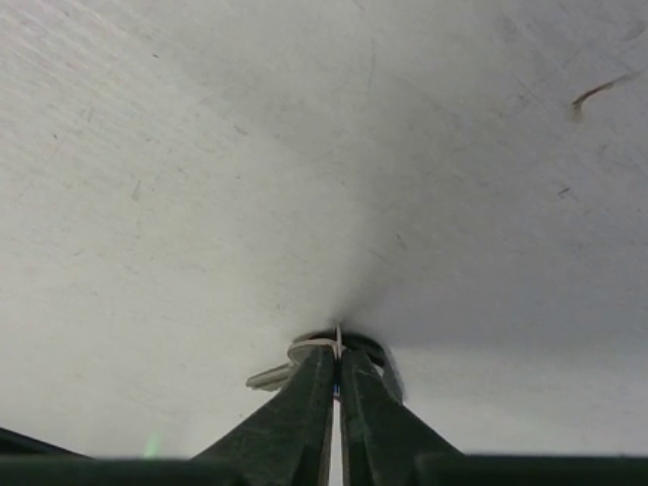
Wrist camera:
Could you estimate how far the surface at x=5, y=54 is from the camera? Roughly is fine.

Approximately 10cm

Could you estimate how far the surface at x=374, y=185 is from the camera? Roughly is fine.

Approximately 11cm

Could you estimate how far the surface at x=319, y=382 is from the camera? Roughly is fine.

Approximately 11cm

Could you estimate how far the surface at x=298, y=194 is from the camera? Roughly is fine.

Approximately 11cm

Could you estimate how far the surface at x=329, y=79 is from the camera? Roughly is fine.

Approximately 9cm

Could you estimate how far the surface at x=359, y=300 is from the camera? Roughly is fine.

Approximately 14cm

